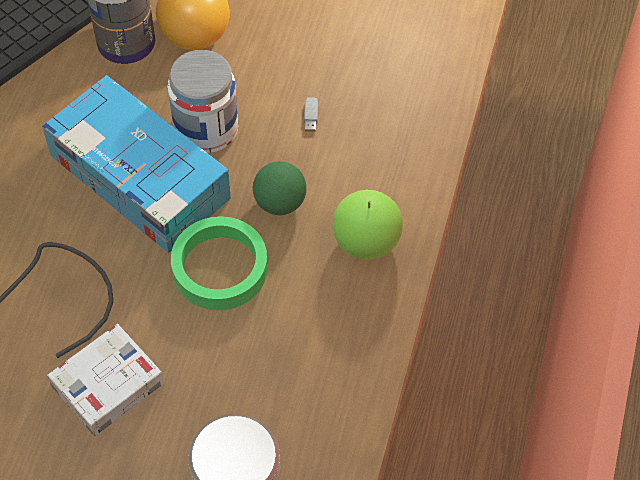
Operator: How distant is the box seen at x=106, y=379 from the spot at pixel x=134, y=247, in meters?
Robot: about 0.17m
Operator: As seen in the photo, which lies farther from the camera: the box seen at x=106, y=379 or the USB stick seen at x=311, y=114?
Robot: the USB stick
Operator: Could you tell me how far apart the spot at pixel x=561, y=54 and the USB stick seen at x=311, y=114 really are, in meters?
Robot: about 1.00m
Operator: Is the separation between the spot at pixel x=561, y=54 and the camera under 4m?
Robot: yes
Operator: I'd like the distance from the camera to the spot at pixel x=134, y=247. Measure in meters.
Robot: about 1.36m
